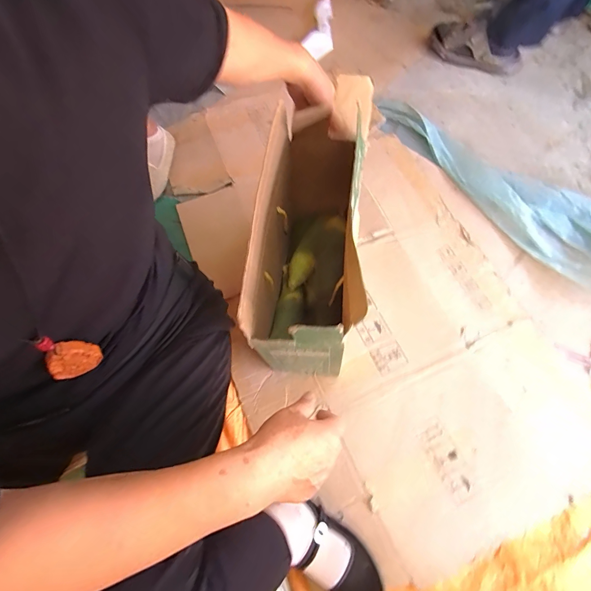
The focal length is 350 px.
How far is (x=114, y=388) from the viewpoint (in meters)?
0.368

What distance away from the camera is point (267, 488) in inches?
10.67

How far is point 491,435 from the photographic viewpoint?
0.652 metres

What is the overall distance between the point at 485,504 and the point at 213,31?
79.9cm

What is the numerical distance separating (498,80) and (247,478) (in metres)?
1.312

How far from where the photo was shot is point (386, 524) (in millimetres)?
607

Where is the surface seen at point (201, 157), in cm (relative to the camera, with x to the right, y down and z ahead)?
(-27.1, -39.9, 101.8)

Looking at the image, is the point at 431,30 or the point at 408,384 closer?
the point at 408,384

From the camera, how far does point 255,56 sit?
44.8 centimetres

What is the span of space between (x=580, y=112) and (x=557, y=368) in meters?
0.809

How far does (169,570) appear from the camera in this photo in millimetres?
278

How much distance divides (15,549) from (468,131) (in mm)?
1222

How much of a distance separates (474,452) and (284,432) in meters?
0.512

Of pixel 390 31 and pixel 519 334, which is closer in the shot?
pixel 519 334

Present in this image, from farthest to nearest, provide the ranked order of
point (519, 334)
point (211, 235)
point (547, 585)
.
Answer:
point (211, 235) > point (519, 334) > point (547, 585)

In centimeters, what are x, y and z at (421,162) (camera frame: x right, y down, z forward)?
(33.5, -35.5, 93.8)

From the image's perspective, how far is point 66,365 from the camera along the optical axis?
26.3 centimetres

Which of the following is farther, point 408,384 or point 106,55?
point 408,384

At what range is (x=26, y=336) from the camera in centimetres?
22.2

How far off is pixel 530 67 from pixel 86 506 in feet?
4.903

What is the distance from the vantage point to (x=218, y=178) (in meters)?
0.964

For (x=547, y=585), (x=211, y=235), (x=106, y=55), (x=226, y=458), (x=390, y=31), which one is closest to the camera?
(x=106, y=55)

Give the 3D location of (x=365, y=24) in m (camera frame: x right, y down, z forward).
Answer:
(0.255, -0.984, 1.275)
